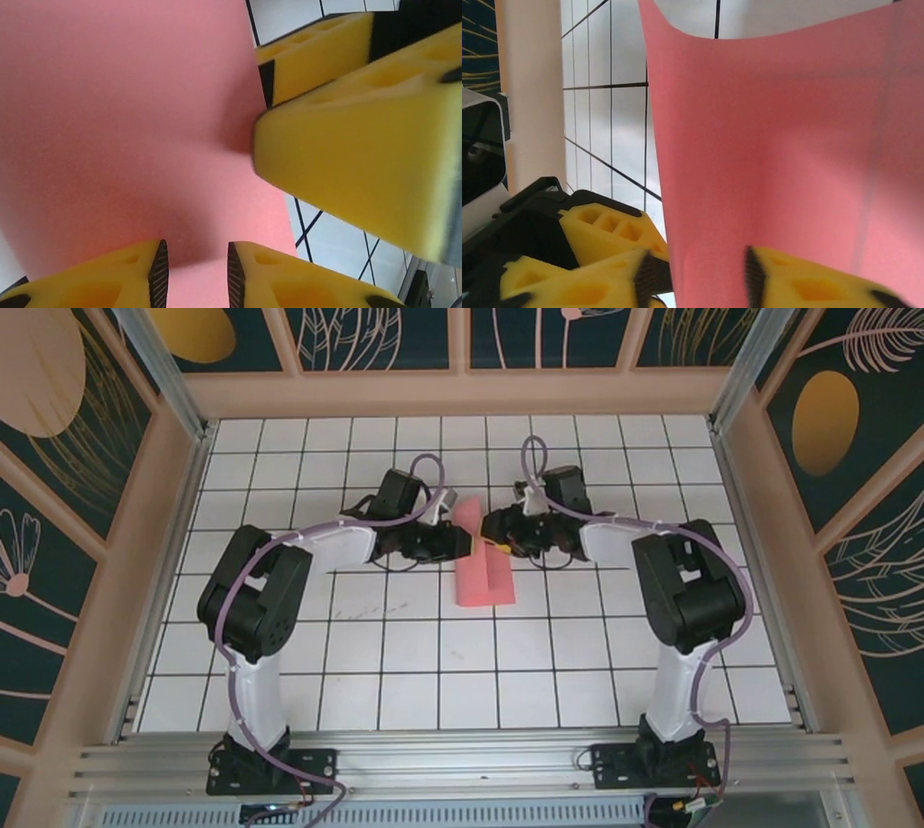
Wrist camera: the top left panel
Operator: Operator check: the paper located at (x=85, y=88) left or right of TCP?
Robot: left
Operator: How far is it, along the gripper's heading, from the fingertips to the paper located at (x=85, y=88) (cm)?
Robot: 1.4
